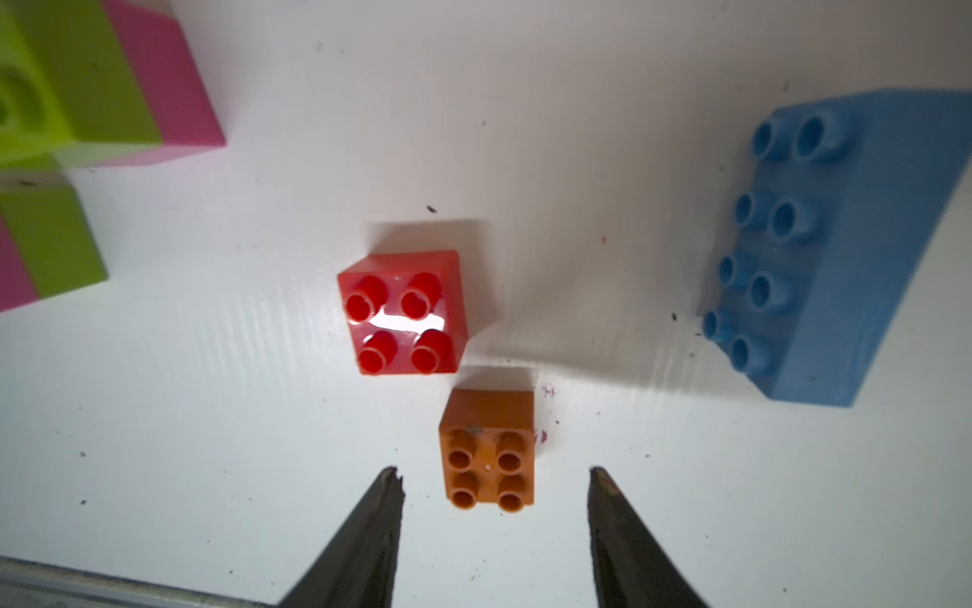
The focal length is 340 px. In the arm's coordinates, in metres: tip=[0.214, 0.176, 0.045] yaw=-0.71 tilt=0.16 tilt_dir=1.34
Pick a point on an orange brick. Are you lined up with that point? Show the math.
Orange brick: pixel (486, 447)
Going straight down, the gripper lands at: (496, 457)
Gap right in the picture ≈ -0.003 m
Gap up in the picture ≈ 0.000 m
Picture right, in the arm's axes = (cos(yaw), sin(yaw)) = (cos(-0.71), sin(-0.71)) = (0.758, -0.652)
Picture up, in the arm's axes = (-sin(yaw), cos(yaw)) = (0.652, 0.758)
Move = gap right × picture right + gap up × picture up = -0.003 × (0.758, -0.652) + 0.000 × (0.652, 0.758) = (-0.002, 0.002) m
Goal = tip + move = (0.214, 0.176) + (-0.002, 0.002) = (0.212, 0.178) m
Distance to move = √((-0.002)² + 0.002²) = 0.003 m
Lined up (within 0.02 m)? 0.003 < 0.02, so yes
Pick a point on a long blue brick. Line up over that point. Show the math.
Long blue brick: pixel (836, 247)
Going straight down, the gripper lands at: (496, 457)
Gap right in the picture ≈ 0.073 m
Gap up in the picture ≈ 0.065 m
Picture right, in the arm's axes = (cos(yaw), sin(yaw)) = (cos(-0.71), sin(-0.71)) = (0.758, -0.652)
Picture up, in the arm's axes = (-sin(yaw), cos(yaw)) = (0.652, 0.758)
Move = gap right × picture right + gap up × picture up = 0.073 × (0.758, -0.652) + 0.065 × (0.652, 0.758) = (0.098, 0.002) m
Goal = tip + move = (0.214, 0.176) + (0.098, 0.002) = (0.312, 0.178) m
Distance to move = √(0.098² + 0.002²) = 0.098 m
Lined up before the move (within 0.02 m)? 0.098 ≥ 0.02, so no
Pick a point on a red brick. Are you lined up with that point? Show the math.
Red brick: pixel (405, 310)
Going straight down, the gripper lands at: (496, 457)
Gap right in the picture ≈ -0.026 m
Gap up in the picture ≈ 0.045 m
Picture right, in the arm's axes = (cos(yaw), sin(yaw)) = (cos(-0.71), sin(-0.71)) = (0.758, -0.652)
Picture up, in the arm's axes = (-sin(yaw), cos(yaw)) = (0.652, 0.758)
Move = gap right × picture right + gap up × picture up = -0.026 × (0.758, -0.652) + 0.045 × (0.652, 0.758) = (0.010, 0.051) m
Goal = tip + move = (0.214, 0.176) + (0.010, 0.051) = (0.224, 0.227) m
Distance to move = √(0.010² + 0.051²) = 0.052 m
Lined up (within 0.02 m)? 0.052 ≥ 0.02, so no
